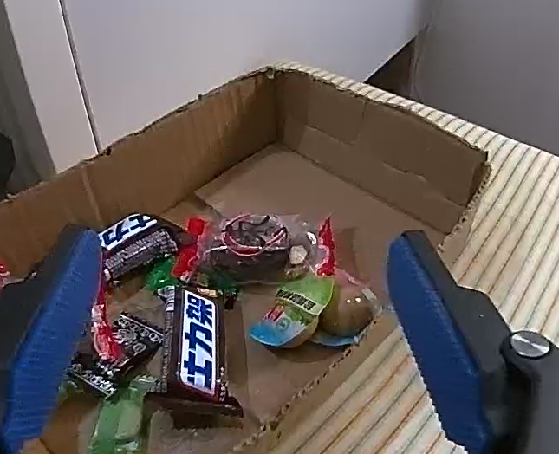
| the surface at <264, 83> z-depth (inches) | 13.4 |
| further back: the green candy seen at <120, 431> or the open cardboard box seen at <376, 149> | open cardboard box |
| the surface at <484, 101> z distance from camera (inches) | 32.1 |
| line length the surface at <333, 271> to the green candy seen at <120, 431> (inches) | 4.9 |
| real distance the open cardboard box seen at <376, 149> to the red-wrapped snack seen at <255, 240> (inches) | 4.0 |
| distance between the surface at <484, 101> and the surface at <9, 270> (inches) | 30.2 |
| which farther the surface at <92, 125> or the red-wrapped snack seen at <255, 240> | surface at <92, 125> |
